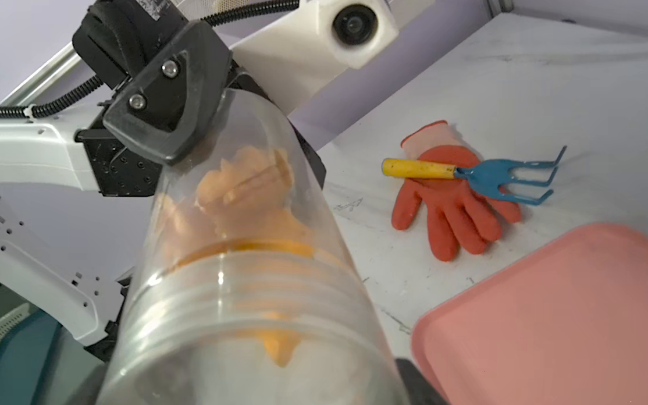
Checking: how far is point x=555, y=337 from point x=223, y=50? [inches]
Approximately 14.4in.
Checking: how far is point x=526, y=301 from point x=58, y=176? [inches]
Approximately 17.1in.
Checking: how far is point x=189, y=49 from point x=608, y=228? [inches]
Approximately 16.4in.
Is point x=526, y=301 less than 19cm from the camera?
No.
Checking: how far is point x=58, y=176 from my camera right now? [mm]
I'd estimate 291mm.
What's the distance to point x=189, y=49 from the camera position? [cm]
Estimated at 15.7cm.
